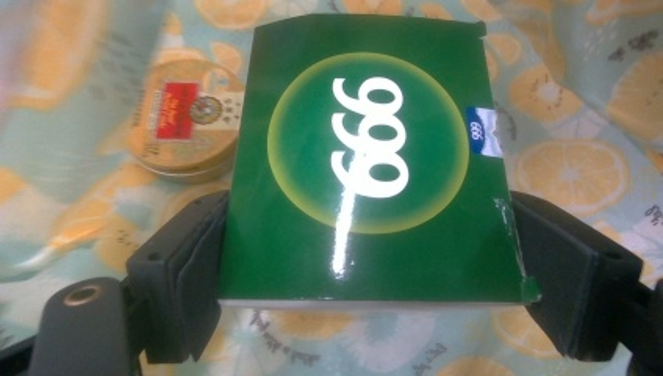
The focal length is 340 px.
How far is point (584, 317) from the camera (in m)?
0.06
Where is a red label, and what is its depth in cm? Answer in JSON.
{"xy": [183, 130], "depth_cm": 18.6}
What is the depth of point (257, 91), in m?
0.09
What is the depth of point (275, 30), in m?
0.09
